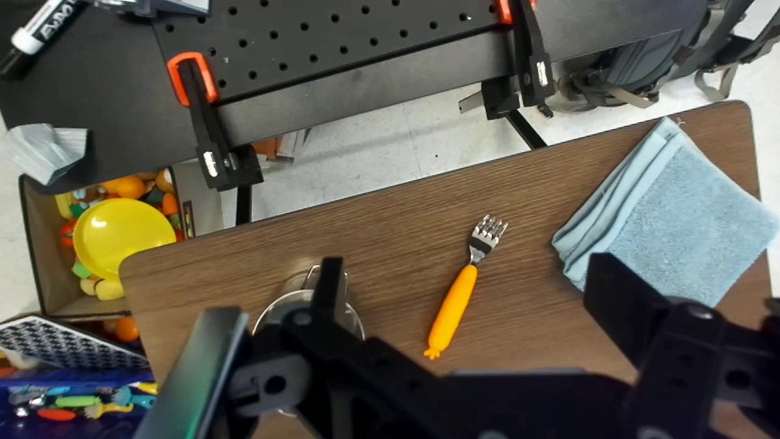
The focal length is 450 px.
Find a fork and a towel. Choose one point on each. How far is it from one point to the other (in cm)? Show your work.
Fork: pixel (489, 230), depth ≈ 44.1 cm
Towel: pixel (667, 215), depth ≈ 41.7 cm
Difference across the image ≈ 16.2 cm
Depth difference = 44.1 - 41.7 = 2.4 cm
Total distance = √(difference across the image² + depth difference²) = √(16.2² + 2.4²) = 16.4 cm
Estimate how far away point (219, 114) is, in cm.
38.1
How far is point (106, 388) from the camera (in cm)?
99.8
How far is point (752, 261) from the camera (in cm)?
42.3
